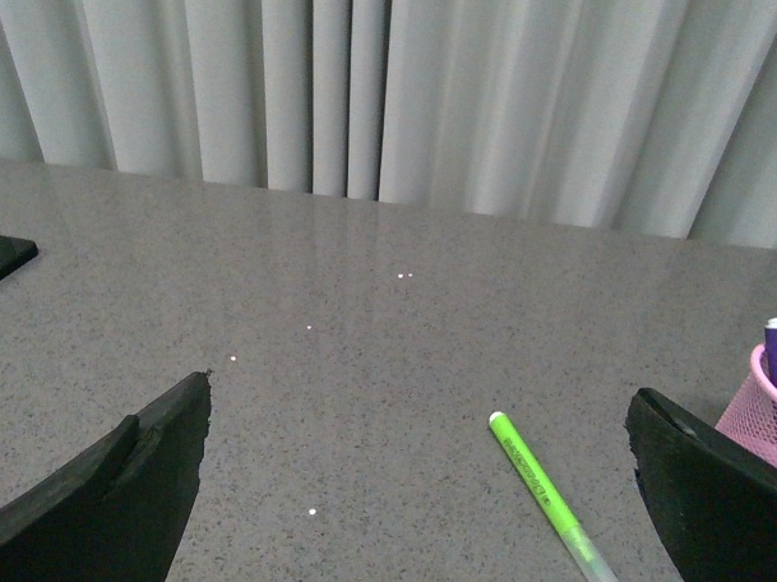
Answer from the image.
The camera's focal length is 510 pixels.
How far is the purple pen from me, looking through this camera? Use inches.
About 12.7 inches
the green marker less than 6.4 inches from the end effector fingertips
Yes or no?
No
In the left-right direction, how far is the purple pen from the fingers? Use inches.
9.8 inches to the right
